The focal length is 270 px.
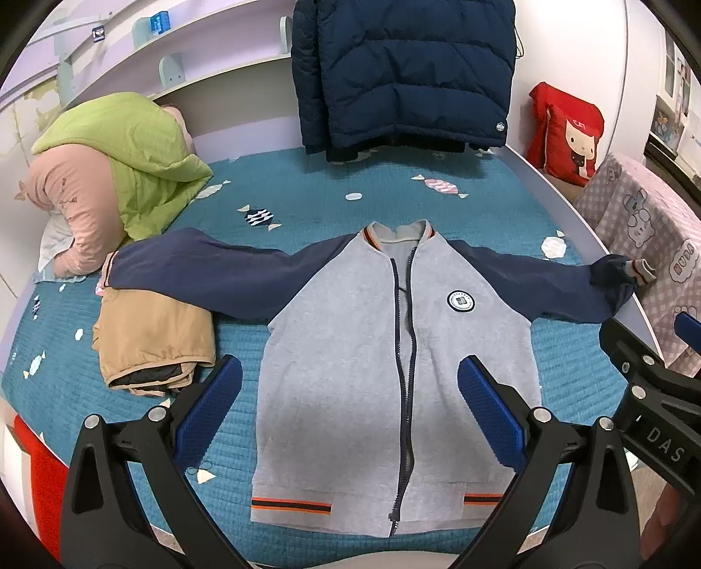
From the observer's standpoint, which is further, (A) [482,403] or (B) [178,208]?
(B) [178,208]

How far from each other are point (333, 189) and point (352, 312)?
422 millimetres

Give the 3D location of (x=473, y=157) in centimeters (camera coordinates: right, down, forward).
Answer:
(45.0, -45.6, 84.9)

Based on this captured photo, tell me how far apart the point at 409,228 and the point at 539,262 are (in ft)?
1.026

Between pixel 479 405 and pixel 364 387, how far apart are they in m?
0.298

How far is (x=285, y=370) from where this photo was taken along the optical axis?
38.8 cm

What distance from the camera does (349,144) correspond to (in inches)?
24.96

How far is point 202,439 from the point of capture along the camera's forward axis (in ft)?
0.234

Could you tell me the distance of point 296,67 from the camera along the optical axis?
19.74 inches

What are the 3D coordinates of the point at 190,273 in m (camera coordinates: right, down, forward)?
(-0.274, -0.013, 0.402)

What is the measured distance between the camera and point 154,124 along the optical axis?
55.4cm

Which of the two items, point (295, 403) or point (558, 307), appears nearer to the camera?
point (295, 403)

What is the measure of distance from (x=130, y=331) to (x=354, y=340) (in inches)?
14.42

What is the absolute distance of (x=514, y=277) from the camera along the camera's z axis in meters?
0.472

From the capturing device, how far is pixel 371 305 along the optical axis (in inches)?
18.33

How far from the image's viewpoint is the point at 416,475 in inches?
10.78

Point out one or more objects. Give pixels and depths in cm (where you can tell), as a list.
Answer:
- green blanket [132, 158]
- grey jacket [351, 377]: 37.9 cm
- bed [307, 206]: 68.4 cm

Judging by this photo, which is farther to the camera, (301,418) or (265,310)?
(265,310)
